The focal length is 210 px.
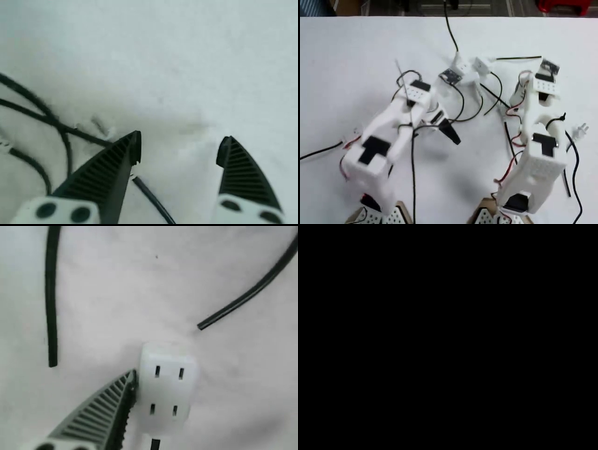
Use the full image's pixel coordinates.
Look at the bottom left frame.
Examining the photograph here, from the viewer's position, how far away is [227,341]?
11.2 centimetres

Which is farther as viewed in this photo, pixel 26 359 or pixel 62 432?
pixel 26 359

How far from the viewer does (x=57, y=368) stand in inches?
4.82

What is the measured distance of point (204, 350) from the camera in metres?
0.115

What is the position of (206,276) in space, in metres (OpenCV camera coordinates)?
(0.029, -0.027, 0.098)

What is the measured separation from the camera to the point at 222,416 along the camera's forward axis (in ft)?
0.446

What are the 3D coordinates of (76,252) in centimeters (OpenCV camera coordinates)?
(-3.0, -3.7, 9.4)

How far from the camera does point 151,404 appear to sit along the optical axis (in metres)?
0.118

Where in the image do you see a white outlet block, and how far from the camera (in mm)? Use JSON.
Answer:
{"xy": [166, 387], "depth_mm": 113}

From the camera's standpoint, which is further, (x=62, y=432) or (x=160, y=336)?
(x=160, y=336)

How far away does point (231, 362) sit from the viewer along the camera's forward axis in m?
0.118

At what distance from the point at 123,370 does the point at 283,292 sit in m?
0.090

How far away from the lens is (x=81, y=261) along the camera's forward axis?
0.095m

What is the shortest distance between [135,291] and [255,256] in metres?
0.056

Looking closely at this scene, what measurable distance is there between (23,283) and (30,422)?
9.5 cm

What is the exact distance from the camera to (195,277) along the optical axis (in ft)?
0.321

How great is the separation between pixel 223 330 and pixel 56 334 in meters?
0.088
